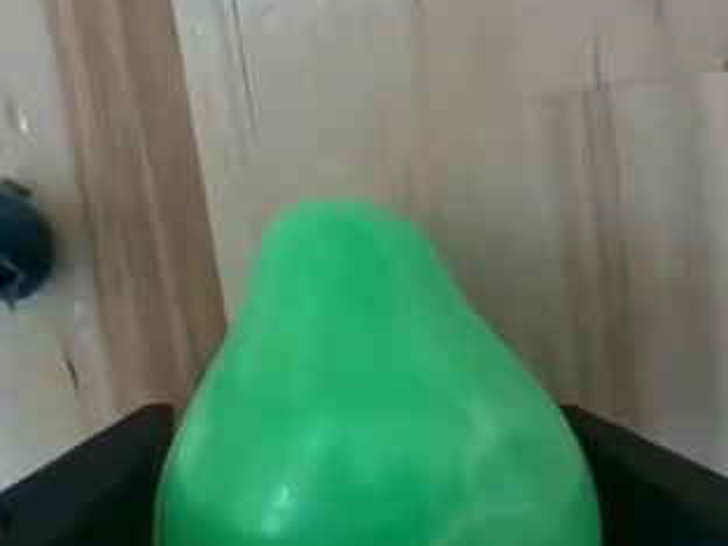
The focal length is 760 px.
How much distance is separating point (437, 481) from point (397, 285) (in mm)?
23

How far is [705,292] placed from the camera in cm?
11.4

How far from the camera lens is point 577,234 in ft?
0.36

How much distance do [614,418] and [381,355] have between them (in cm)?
5.4

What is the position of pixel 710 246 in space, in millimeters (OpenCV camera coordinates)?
(49, -4, 113)

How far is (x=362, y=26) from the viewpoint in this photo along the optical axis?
0.341 ft

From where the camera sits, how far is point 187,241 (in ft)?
0.35

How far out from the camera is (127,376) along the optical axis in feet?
0.36

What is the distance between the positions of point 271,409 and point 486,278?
4.7 cm

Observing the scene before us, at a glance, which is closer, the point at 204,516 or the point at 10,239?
the point at 204,516

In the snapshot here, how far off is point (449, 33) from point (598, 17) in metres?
0.02

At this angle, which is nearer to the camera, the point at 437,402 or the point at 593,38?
the point at 437,402

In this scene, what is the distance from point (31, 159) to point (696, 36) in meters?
0.09

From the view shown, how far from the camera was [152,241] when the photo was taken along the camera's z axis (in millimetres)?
106

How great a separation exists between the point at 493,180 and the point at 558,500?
0.162ft

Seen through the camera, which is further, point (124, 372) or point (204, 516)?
point (124, 372)

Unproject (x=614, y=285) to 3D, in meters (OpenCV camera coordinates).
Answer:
(0.036, 0.002, 0.112)

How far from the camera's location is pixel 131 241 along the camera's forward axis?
4.15 inches

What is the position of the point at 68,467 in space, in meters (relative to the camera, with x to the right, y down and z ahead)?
(-0.032, 0.021, 0.078)

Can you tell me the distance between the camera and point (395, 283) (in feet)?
0.28

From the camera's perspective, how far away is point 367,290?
83 millimetres
